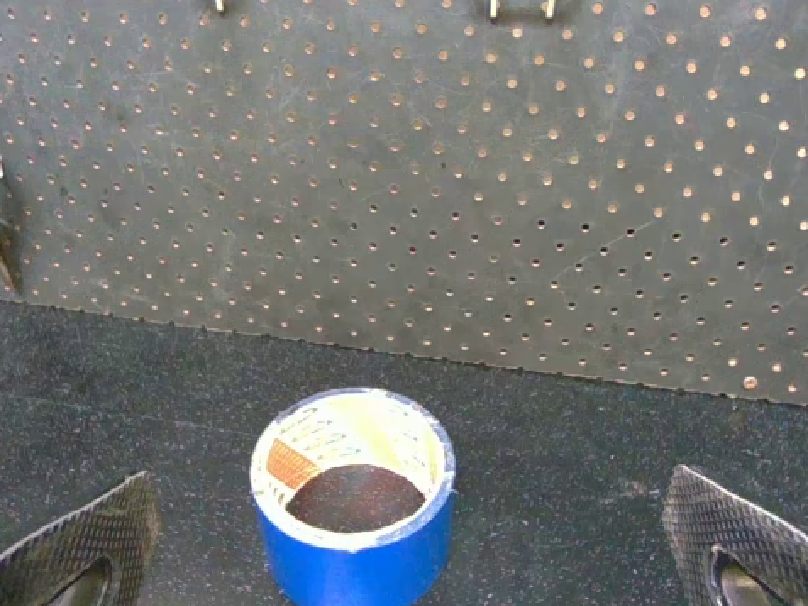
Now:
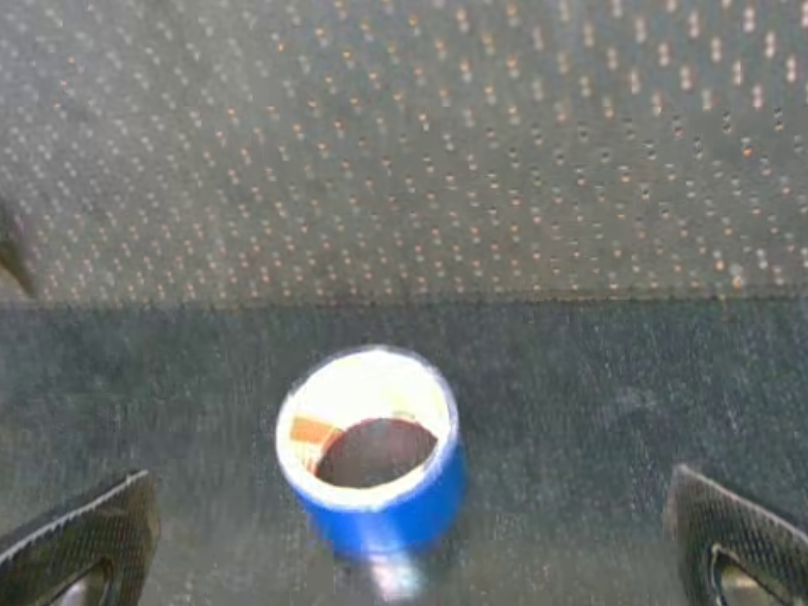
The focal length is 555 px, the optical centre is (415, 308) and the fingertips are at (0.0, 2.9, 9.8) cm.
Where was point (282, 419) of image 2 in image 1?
[259, 447]
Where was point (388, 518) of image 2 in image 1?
[363, 568]
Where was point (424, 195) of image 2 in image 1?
[445, 249]
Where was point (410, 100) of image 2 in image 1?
[449, 155]
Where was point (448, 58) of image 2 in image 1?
[493, 120]
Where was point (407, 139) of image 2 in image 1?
[439, 192]
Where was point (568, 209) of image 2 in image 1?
[587, 283]
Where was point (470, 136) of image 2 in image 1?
[501, 198]
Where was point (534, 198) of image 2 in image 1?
[555, 269]
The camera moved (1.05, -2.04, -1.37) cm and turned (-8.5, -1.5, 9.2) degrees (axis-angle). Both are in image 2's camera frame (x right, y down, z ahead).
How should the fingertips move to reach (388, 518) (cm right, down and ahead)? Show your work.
In image 1: (363, 568)
Lens distortion: small
Without the rotation = (363, 568) rotated by (8.5, 1.5, -9.2) degrees = (414, 477)
Parallax in y = 477 − 518 = -41 px
Pixels from centre = 477 − 308 = 169 px
Depth = (focal length × move down − pixels from centre × move ahead) / parallax = (555 × (-2.04) − 169 × (-1.37)) / (-41) = (-1132.2 − (-231.53)) / (-41) = -900.67 / (-41) = 22.0 cm
Right of the camera = (x − centre x) × depth / focal length = (388 − 415) × 22.0 / 555 = -1.1 cm
Down from the camera = (y − centre y) × depth / focal length = (518 − 308) × 22.0 / 555 = 8.3 cm
Offset = (right, down, depth) − fingertips = (-1.1, 8.3, 22.0) − (0.0, 2.9, 9.8) = (-1.1, 5.4, 12.2) cm
Between the fingers? no
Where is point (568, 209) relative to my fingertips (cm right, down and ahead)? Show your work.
In image 1: (587, 283)
Lens distortion: small
Without the rotation = (587, 283) rotated by (8.5, 1.5, -9.2) degrees = (594, 170)
Parallax in y = 170 − 209 = -39 px
Pixels from centre = 170 − 308 = -138 px
Depth = (focal length × move down − pixels from centre × move ahead) / parallax = (555 × (-2.04) − (-138) × (-1.37)) / (-39) = (-1132.2 − 189.06) / (-39) = -1321.26 / (-39) = 33.9 cm
Right of the camera = (x − centre x) × depth / focal length = (568 − 415) × 33.9 / 555 = 9.3 cm
Down from the camera = (y − centre y) × depth / focal length = (209 − 308) × 33.9 / 555 = -6.0 cm
Offset = (right, down, depth) − fingertips = (9.3, -6.0, 33.9) − (0.0, 2.9, 9.8) = (9.3, -8.9, 24.1) cm
Between the fingers? no
